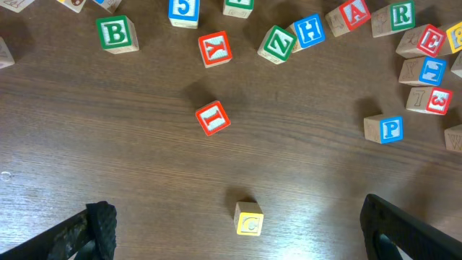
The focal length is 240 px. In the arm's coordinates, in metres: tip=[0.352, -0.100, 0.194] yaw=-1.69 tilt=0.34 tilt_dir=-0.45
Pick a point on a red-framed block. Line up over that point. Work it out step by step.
Red-framed block: at (211, 115)
Spot straight below the gripper: (211, 136)
Gap right in the image ≈ -0.001 m
Gap up in the image ≈ 0.028 m
Image right, in the arm's axes = (cos(yaw), sin(yaw)) = (cos(-1.69), sin(-1.69)) = (-0.119, -0.993)
Image up, in the arm's axes = (-sin(yaw), cos(yaw)) = (0.993, -0.119)
Move = gap right * image right + gap up * image up = -0.001 * (-0.119, -0.993) + 0.028 * (0.993, -0.119) = (0.028, -0.002) m
New position = tip + move = (0.352, -0.100) + (0.028, -0.002) = (0.380, -0.102) m
Length of the move = sqrt(0.028^2 + (-0.002)^2) = 0.028 m
Lined up before moving (within 0.02 m)? 0.028 >= 0.02, so no
